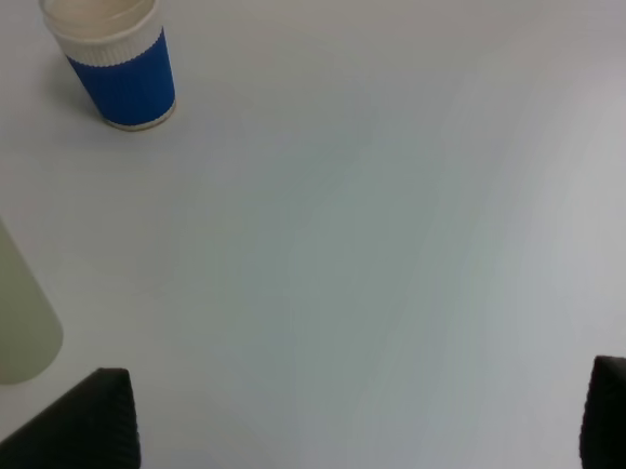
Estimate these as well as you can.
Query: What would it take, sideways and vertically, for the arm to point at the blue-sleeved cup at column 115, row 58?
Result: 14.9 centimetres left and 3.4 centimetres up
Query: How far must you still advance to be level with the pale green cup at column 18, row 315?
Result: ~20.8 centimetres
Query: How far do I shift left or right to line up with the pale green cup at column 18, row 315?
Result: 17.2 centimetres left
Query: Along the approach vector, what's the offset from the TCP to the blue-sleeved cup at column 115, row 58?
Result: ~34.2 centimetres
